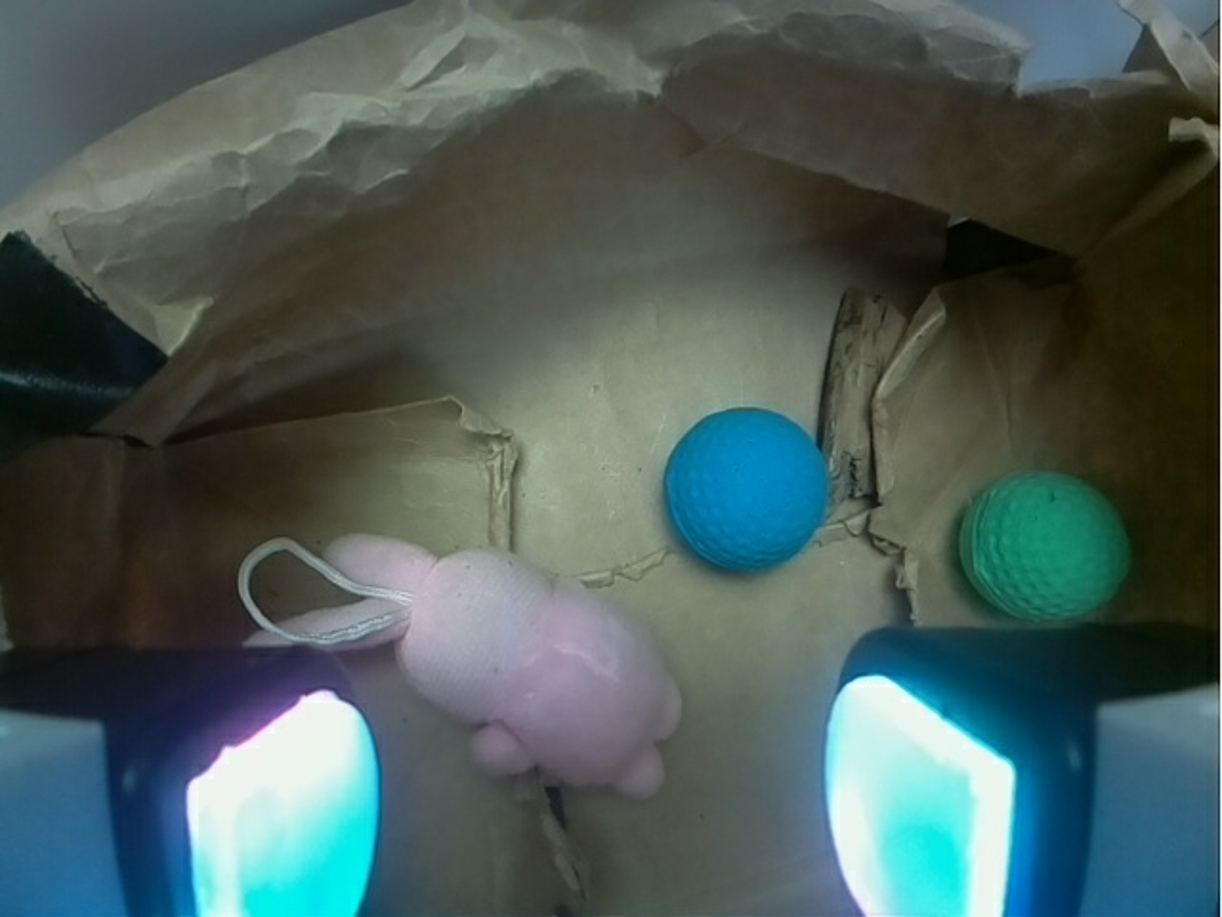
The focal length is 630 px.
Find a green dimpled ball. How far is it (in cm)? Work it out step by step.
Position in the image: (1045, 547)
Edges: (957, 547), (1129, 547)
Size in pixels = 1129 - 957 = 172 px
Physical size: about 4.1 cm
Depth = focal length * physical size / size in pixels = 630 * 4.1 / 172 = 15.0 cm
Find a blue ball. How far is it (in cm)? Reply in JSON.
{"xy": [745, 490], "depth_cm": 14.9}
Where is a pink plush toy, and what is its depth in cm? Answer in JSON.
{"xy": [537, 660], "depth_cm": 13.3}
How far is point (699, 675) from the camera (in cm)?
17.6
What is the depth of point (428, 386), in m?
0.179
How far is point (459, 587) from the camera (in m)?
0.136
